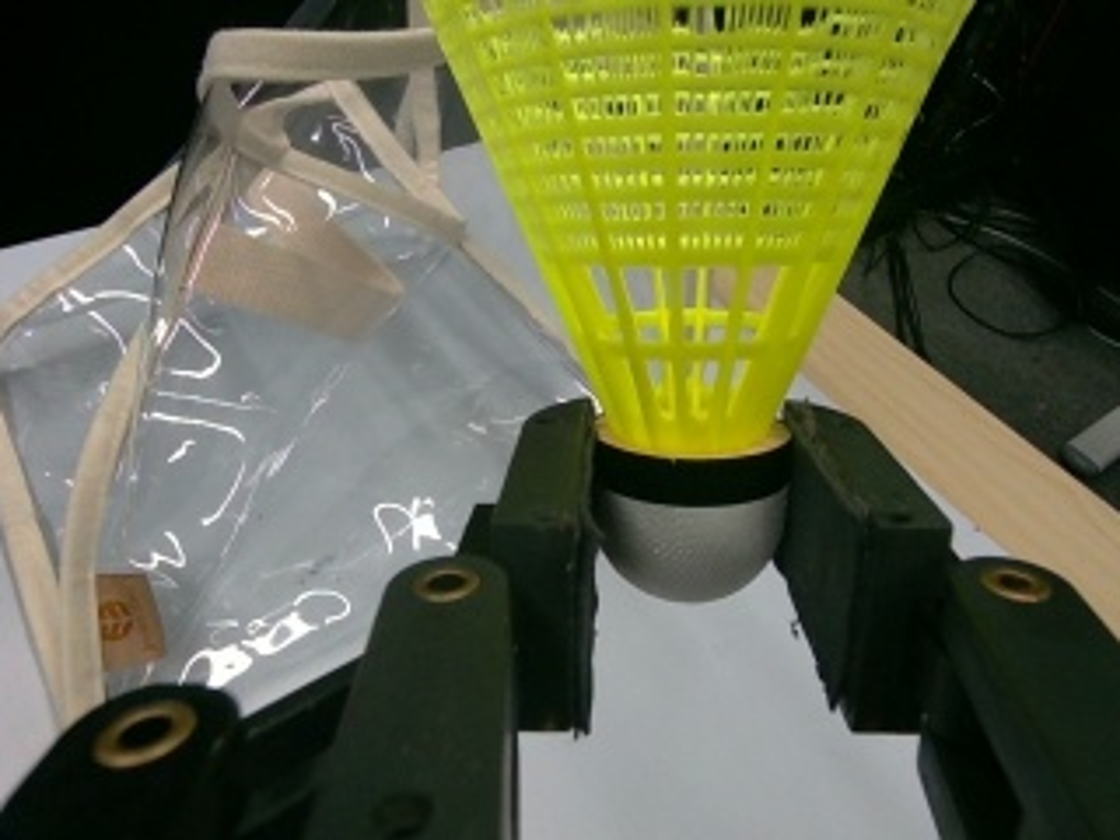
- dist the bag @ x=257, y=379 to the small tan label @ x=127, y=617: 131 millimetres.
